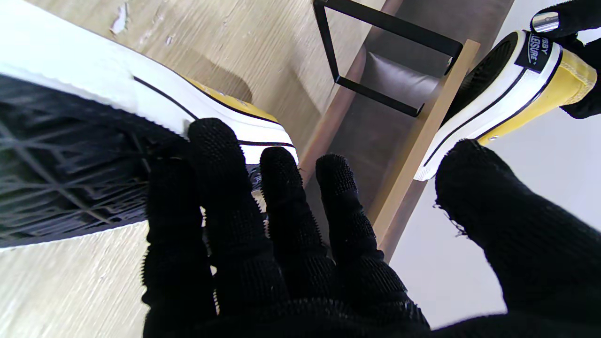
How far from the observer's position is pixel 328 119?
47.9 cm

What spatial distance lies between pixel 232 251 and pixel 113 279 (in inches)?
7.27

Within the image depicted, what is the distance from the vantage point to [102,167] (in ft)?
0.267

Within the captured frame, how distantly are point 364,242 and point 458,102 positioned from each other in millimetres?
192

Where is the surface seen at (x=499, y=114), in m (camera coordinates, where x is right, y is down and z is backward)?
(0.160, -0.043, -0.212)

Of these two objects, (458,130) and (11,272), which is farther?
(458,130)

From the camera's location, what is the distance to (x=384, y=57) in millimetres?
475

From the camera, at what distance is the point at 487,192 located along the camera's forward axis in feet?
0.220

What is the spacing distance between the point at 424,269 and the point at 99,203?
1.417 feet

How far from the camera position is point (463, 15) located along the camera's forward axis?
456 millimetres

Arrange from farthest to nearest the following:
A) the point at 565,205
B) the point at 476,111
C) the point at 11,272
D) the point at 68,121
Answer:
the point at 565,205, the point at 476,111, the point at 11,272, the point at 68,121

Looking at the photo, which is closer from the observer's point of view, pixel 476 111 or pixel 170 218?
pixel 170 218

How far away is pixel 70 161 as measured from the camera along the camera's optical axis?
7.3 centimetres

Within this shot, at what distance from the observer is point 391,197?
0.232 m

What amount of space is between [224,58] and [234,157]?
5.38 inches

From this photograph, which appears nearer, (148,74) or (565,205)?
(148,74)

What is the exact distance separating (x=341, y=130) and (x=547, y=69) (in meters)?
0.312

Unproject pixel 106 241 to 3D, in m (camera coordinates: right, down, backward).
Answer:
(-0.134, 0.050, -0.170)

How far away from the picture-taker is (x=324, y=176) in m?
0.113

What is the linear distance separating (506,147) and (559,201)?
0.103 m

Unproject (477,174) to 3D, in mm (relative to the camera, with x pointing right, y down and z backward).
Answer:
(47, 2, -71)

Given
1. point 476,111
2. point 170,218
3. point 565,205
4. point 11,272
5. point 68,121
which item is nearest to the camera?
point 68,121

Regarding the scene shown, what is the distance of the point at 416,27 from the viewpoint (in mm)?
230
